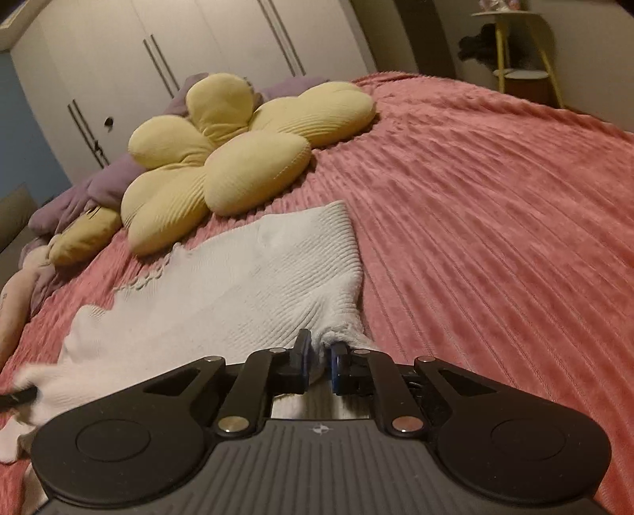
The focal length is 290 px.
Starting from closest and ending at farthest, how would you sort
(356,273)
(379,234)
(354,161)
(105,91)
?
1. (356,273)
2. (379,234)
3. (354,161)
4. (105,91)

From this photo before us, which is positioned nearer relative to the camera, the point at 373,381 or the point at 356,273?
the point at 373,381

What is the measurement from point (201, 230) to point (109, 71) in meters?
2.15

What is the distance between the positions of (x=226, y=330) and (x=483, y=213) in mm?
190

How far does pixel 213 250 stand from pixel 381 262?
17.9cm

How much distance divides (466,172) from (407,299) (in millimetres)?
138

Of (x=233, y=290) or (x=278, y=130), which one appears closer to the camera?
(x=233, y=290)

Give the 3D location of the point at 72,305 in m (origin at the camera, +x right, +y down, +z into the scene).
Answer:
(-0.499, 0.074, 0.433)

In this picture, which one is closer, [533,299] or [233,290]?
[533,299]

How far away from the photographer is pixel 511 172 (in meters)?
0.20

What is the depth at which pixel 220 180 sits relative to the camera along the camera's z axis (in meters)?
0.34

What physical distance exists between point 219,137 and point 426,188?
1.642ft

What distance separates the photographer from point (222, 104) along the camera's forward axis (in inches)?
20.98

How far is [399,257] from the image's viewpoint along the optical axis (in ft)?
0.59

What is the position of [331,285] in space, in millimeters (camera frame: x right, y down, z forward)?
(6, 10, 175)

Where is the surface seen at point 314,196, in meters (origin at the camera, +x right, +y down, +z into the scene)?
(-0.006, -0.070, 0.285)

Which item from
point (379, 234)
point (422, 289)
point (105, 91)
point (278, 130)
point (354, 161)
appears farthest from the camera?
point (105, 91)

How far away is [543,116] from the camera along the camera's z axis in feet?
0.79

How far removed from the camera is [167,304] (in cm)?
25.6

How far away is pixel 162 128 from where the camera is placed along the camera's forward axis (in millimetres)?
512

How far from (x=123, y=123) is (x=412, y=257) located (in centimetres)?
232.1

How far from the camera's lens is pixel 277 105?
2.024 ft

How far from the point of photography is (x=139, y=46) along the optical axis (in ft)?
4.25
